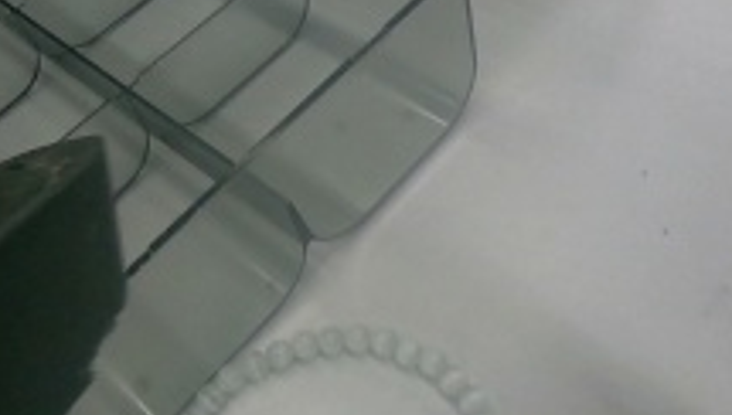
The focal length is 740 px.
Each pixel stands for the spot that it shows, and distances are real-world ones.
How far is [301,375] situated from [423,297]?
31 millimetres

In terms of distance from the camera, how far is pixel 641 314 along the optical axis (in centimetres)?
14.8

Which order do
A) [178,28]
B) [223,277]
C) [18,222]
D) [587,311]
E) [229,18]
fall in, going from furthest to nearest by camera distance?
[178,28] → [229,18] → [223,277] → [587,311] → [18,222]

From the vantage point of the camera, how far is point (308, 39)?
21.5 centimetres

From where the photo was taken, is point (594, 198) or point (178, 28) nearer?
point (594, 198)

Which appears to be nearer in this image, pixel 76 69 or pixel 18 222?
pixel 18 222

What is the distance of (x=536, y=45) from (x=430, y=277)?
2.88 inches

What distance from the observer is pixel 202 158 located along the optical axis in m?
0.174

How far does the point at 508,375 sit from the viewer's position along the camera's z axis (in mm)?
148

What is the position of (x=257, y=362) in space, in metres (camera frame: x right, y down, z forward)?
(-0.023, 0.033, 0.161)

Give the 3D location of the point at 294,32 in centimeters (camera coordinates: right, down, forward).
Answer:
(-2.1, -5.1, 21.6)

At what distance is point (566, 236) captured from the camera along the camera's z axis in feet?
0.530

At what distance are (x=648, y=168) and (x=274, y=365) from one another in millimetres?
94

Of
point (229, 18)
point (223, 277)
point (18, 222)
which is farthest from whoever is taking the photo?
point (229, 18)

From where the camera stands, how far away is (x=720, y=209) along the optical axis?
15.6 cm

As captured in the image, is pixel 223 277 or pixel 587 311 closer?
pixel 587 311

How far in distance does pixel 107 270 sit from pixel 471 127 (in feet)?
0.387

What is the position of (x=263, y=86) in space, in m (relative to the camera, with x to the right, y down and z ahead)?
(-0.028, -0.034, 0.208)

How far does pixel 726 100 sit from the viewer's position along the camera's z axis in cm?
17.1

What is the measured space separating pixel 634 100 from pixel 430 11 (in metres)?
0.059

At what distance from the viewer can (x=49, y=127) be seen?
0.217 m

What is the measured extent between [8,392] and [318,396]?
9.1 centimetres

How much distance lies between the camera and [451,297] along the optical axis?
6.29 inches
